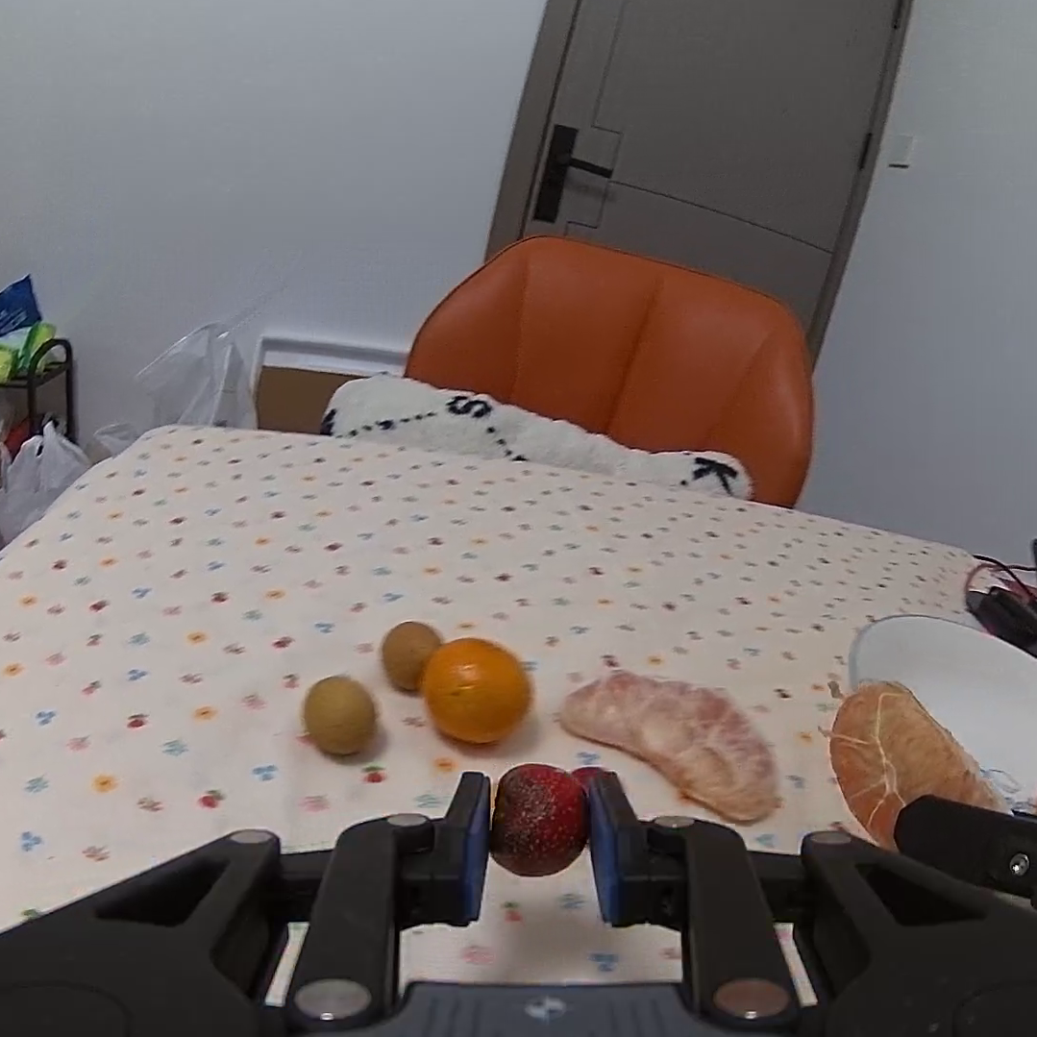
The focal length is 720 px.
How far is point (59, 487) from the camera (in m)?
1.141
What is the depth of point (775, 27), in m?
1.209
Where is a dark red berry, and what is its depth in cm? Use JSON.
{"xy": [539, 822], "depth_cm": 14.2}
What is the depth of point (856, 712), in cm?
19.0
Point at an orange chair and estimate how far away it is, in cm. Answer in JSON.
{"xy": [619, 363], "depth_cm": 82.6}
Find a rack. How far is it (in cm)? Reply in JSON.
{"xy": [74, 398], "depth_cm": 148.8}
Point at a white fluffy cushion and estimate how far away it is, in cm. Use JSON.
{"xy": [532, 431], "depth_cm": 75.4}
